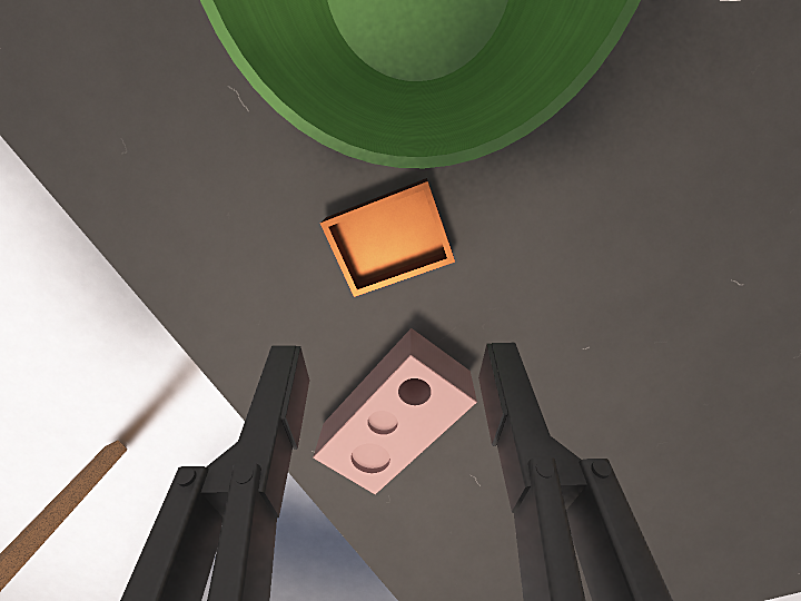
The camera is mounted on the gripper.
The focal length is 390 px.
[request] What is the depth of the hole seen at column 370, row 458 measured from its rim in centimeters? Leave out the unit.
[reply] 0.5
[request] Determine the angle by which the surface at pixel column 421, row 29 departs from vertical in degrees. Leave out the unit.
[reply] 90
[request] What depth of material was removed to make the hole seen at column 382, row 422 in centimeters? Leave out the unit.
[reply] 0.4
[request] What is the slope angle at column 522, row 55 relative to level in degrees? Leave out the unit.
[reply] 59
